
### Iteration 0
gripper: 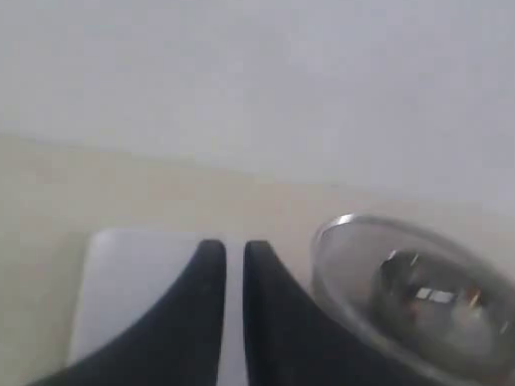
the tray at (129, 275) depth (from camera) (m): 0.460
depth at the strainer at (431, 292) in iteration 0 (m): 0.501

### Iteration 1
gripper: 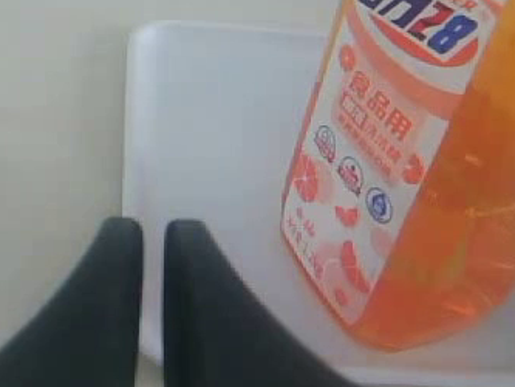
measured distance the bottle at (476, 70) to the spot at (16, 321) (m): 0.198

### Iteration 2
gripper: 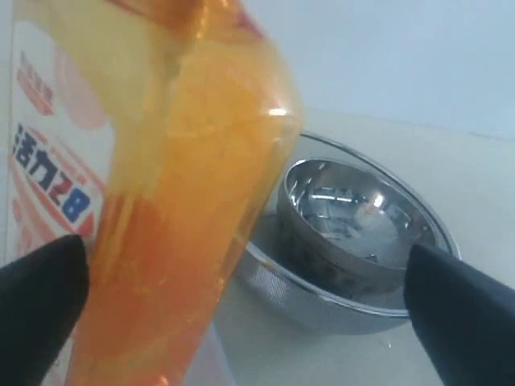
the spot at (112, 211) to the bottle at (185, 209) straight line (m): 0.022

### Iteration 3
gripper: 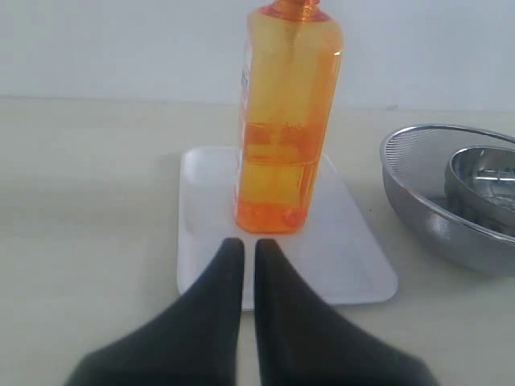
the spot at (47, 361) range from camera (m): 0.275
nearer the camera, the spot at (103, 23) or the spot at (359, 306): spot at (359, 306)
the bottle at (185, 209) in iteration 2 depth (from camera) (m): 0.125
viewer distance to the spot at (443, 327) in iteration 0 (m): 0.475
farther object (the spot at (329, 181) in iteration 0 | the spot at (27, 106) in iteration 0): spot at (329, 181) in iteration 0
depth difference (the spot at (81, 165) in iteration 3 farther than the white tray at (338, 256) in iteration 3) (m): 0.097
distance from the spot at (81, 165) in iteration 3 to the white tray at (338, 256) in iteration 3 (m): 0.319
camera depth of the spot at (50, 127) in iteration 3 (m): 0.552
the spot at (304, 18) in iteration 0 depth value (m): 0.619
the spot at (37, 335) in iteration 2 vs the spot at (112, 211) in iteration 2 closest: spot at (37, 335) in iteration 2
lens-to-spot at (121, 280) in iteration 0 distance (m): 0.448
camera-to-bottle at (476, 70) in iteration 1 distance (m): 0.246
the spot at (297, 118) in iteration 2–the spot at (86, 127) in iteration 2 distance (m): 0.526
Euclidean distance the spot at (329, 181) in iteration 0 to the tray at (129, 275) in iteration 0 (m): 0.406
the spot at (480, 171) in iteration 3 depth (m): 0.441
